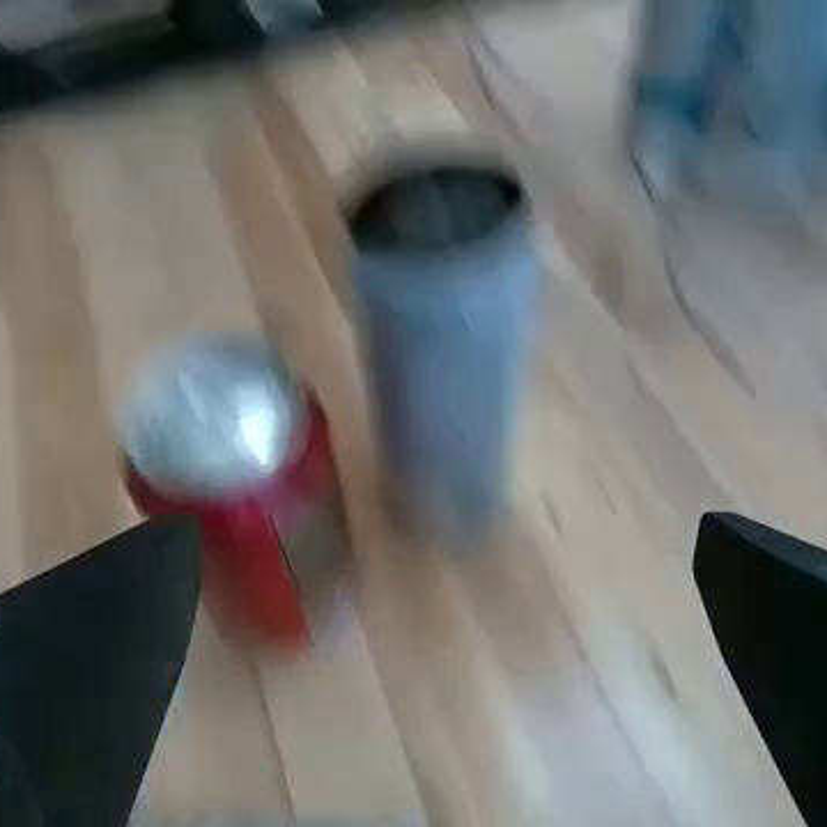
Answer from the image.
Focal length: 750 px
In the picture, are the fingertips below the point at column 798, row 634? no
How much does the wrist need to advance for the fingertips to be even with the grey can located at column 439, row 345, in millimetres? about 119 mm
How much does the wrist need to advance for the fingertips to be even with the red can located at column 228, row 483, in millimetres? about 94 mm
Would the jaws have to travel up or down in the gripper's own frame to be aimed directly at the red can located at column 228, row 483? down
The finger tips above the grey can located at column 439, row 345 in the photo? no
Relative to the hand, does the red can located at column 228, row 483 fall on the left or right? left
